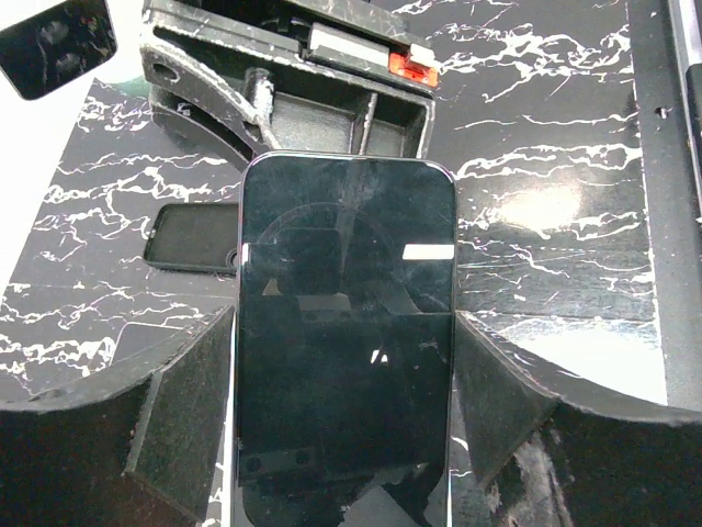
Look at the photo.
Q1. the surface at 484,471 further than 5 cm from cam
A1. yes

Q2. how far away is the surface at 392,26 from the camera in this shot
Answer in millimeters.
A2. 148 mm

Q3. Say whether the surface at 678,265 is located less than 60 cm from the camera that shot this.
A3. yes

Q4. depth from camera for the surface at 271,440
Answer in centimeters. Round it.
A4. 13 cm

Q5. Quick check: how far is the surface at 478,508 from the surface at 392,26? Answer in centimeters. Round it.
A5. 29 cm

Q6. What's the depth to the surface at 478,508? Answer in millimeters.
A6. 288 mm

